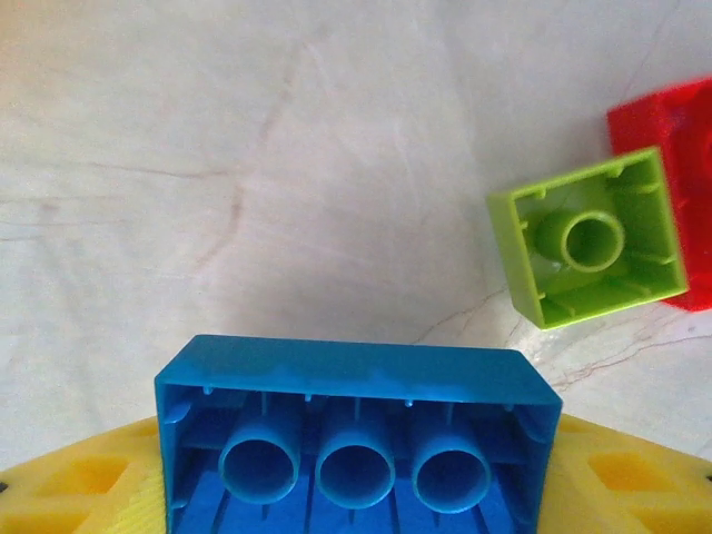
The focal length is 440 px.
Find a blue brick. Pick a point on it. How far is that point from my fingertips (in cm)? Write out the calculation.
Where the fingertips would meet: at (353, 433), depth ≈ 9.3 cm
Blue brick: at (290, 436), depth ≈ 6.8 cm
Ahead = object depth - fingertip depth = 6.8 - 9.3 = -2.5 cm
Right of the fingertips ≈ -1.0 cm
Down from the fingertips ≈ -0.9 cm
Total distance = √(ahead² + right² + down²) = √((-2.5)² + (-1.0)² + (-0.9)²) = 2.8 cm
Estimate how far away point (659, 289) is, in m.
0.094
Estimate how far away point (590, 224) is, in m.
0.100
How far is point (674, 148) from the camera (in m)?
0.096
